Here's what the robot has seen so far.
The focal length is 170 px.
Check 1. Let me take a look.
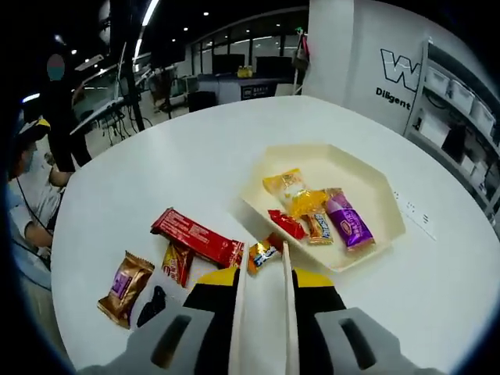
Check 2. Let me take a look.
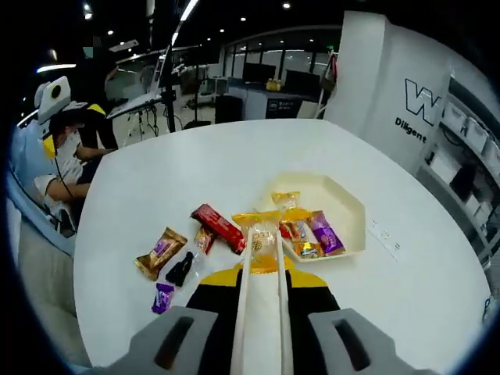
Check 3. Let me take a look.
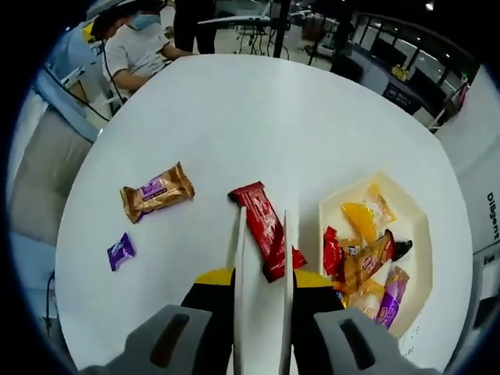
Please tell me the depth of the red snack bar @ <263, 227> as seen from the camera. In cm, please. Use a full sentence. In this image, the depth of the red snack bar @ <263, 227> is roughly 14.3 cm.
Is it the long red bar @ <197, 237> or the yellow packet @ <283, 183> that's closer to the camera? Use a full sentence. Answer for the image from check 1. In the comparison between the long red bar @ <197, 237> and the yellow packet @ <283, 183>, the closer to the camera is the long red bar.
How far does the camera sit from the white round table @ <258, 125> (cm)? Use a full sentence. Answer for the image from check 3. Looking through the camera, the white round table @ <258, 125> is about 21.7 cm away.
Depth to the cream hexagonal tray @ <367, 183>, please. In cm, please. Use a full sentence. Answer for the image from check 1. The cream hexagonal tray @ <367, 183> sits 22.8 cm from the camera.
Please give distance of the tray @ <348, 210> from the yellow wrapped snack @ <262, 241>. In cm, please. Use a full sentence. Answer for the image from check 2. From the tray @ <348, 210> to the yellow wrapped snack @ <262, 241> it is 25.6 cm.
